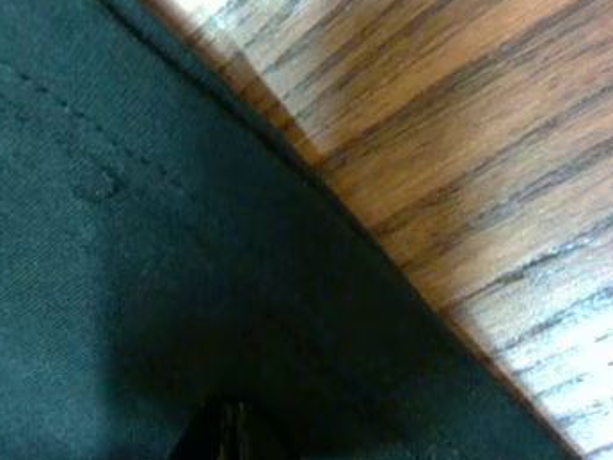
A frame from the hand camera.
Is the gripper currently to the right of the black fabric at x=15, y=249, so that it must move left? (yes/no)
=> Yes.
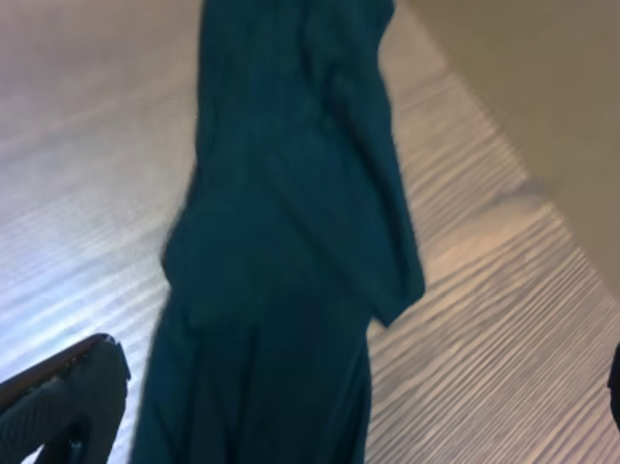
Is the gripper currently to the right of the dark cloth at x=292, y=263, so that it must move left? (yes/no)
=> Yes.
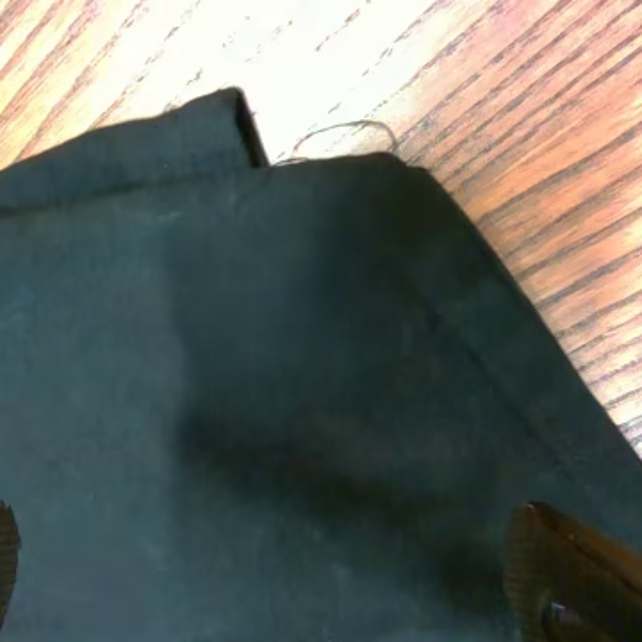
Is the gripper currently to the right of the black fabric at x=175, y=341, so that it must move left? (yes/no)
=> Yes.
